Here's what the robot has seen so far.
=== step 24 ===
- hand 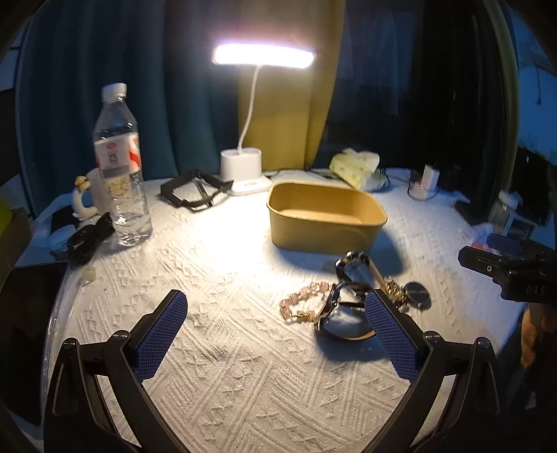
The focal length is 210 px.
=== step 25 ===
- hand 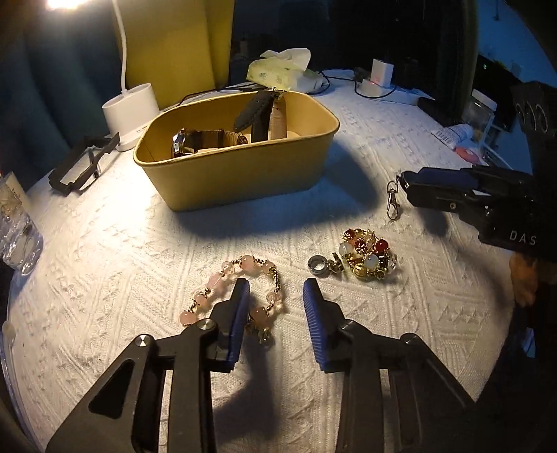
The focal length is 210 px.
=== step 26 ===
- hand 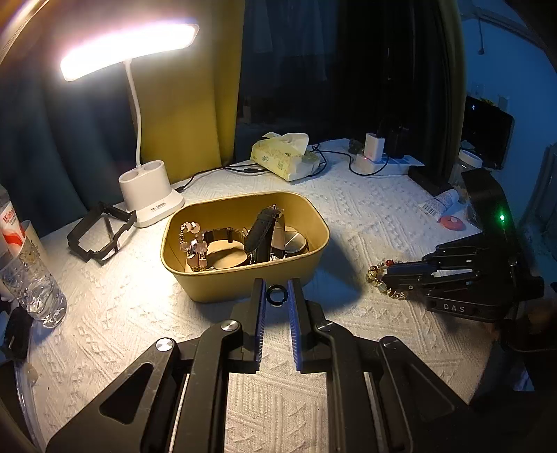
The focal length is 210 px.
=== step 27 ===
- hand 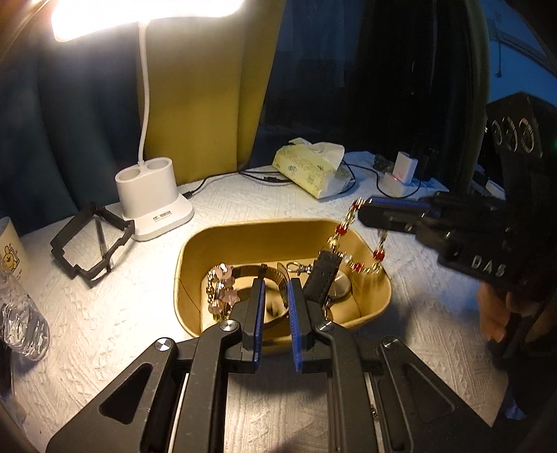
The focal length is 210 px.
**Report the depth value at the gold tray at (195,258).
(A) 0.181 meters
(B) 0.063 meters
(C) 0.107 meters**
(A) 0.181 meters

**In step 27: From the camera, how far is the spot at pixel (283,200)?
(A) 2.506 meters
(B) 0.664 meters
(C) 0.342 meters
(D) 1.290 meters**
(C) 0.342 meters

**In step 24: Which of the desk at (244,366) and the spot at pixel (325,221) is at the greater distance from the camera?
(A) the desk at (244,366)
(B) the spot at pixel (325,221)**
(B) the spot at pixel (325,221)

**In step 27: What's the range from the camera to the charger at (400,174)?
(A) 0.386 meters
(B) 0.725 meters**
(A) 0.386 meters

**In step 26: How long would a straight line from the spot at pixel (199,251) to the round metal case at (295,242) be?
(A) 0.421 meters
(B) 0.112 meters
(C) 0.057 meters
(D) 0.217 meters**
(B) 0.112 meters

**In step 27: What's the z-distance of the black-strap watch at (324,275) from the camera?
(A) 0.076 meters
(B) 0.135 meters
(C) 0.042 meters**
(B) 0.135 meters

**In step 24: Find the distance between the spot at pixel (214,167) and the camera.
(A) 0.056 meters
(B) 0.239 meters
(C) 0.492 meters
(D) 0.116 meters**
(C) 0.492 meters

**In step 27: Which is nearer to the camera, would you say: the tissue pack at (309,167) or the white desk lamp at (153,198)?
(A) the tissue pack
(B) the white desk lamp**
(B) the white desk lamp

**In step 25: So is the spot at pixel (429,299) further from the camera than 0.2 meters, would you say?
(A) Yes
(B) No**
(B) No

